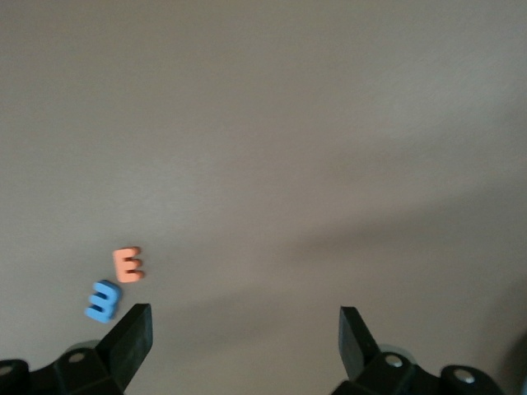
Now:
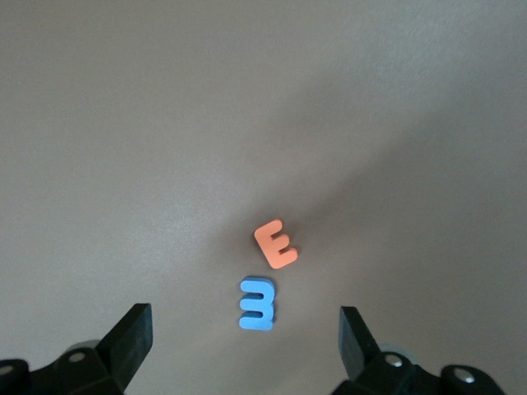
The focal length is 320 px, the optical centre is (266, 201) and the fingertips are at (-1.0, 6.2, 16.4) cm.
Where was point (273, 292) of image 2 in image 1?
[117, 297]
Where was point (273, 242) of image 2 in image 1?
[124, 263]
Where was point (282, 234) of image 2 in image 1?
[133, 260]
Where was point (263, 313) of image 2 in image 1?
[104, 310]
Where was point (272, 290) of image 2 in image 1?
[116, 295]
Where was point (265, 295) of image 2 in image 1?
[109, 297]
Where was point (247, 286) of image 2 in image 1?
[97, 287]
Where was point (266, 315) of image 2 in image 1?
[106, 312]
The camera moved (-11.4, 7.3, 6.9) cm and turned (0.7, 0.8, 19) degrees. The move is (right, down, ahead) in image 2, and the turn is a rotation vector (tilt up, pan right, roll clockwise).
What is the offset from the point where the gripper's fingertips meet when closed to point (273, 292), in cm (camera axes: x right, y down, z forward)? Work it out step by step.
Same point in image 1: (117, 297)
Lens distortion: small
Corrected for the turn = (117, 297) rotated by (-0.7, -0.8, -19) degrees = (151, 346)
Disparity in x = 151 − 273 = -122 px
Pixels from centre = 151 − 266 = -115 px
Depth = (focal length × move right − pixels from centre × move ahead) ÷ disparity = (320 × (-11.4) − (-115) × 6.9) ÷ (-122) = (-3648 − (-793.5)) ÷ (-122) = -2854.5 ÷ (-122) = 23.4 cm
Right of the camera = (x − centre x) × depth ÷ focal length = (273 − 266) × 23.4 ÷ 320 = 0.5 cm
Down from the camera = (y − centre y) × depth ÷ focal length = (292 − 201) × 23.4 ÷ 320 = 6.7 cm
From the fingertips = (right, down, depth) − fingertips = (0.5, 6.7, 23.4) − (-1.0, 6.2, 16.4) = (1.5, 0.5, 7.0) cm
Would closing now pinch that exact spot? no
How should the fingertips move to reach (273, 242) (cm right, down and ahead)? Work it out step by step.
Same point in image 1: (124, 263)
Lens distortion: small
Corrected for the turn = (124, 263) rotated by (-0.7, -0.8, -19) degrees = (147, 311)
Disparity in x = 147 − 273 = -126 px
Pixels from centre = 147 − 266 = -119 px
Depth = (focal length × move right − pixels from centre × move ahead) ÷ disparity = (320 × (-11.4) − (-119) × 6.9) ÷ (-126) = (-3648 − (-821.1)) ÷ (-126) = -2826.9 ÷ (-126) = 22.4 cm
Right of the camera = (x − centre x) × depth ÷ focal length = (273 − 266) × 22.4 ÷ 320 = 0.5 cm
Down from the camera = (y − centre y) × depth ÷ focal length = (242 − 201) × 22.4 ÷ 320 = 2.9 cm
From the fingertips = (right, down, depth) − fingertips = (0.5, 2.9, 22.4) − (-1.0, 6.2, 16.4) = (1.5, -3.3, 6.0) cm
Would closing now pinch that exact spot? no
